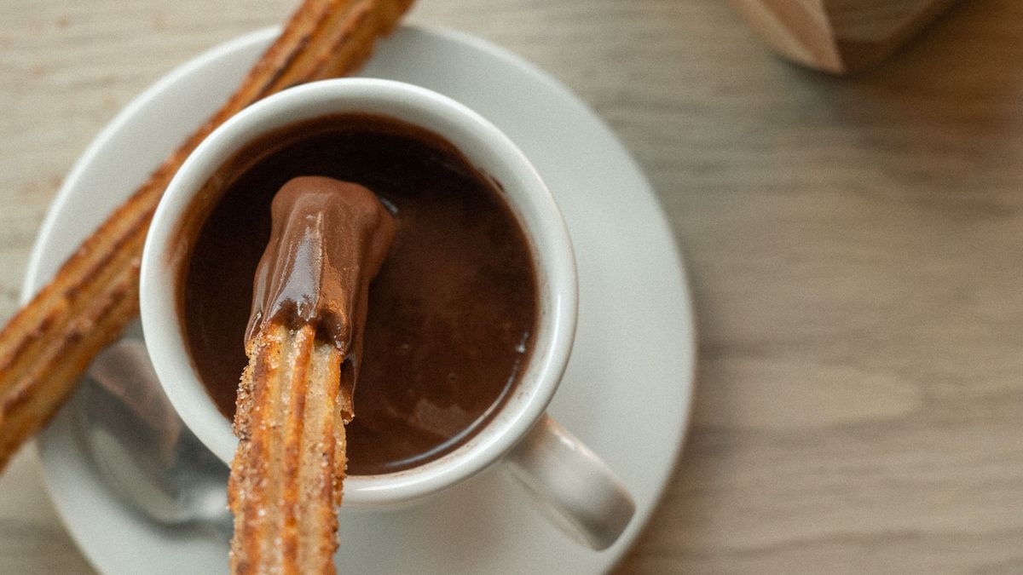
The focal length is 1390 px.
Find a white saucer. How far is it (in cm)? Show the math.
Position in the image: (600, 370)
Endpoints: (22, 298), (692, 329)
Size in pixels = sqrt((692 - 22)^2 + (329 - 298)^2) = 671 px
Real size ≈ 15.4 cm
Depth = focal length * real size / size in pixels = 1390 * 15.4 / 671 = 31.9 cm
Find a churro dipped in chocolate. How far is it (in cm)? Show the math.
Position in the image: (302, 373)
Endpoints: (271, 570), (332, 180)
Size in pixels = sqrt((332 - 271)^2 + (570 - 180)^2) = 395 px
Real size ≈ 7.1 cm
Depth = focal length * real size / size in pixels = 1390 * 7.1 / 395 = 25.0 cm
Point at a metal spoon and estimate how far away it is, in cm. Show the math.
Position in the image: (148, 444)
Endpoints: (93, 360), (224, 536)
Size in pixels = sqrt((224 - 93)^2 + (536 - 360)^2) = 219 px
Real size ≈ 4.9 cm
Depth = focal length * real size / size in pixels = 1390 * 4.9 / 219 = 31.1 cm
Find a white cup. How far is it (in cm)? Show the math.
Position in the image: (528, 401)
Endpoints: (201, 143), (631, 499)
Size in pixels = sqrt((631 - 201)^2 + (499 - 143)^2) = 558 px
Real size ≈ 11.1 cm
Depth = focal length * real size / size in pixels = 1390 * 11.1 / 558 = 27.7 cm
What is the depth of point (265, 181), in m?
0.288
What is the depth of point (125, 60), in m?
0.347
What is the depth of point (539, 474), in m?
0.277
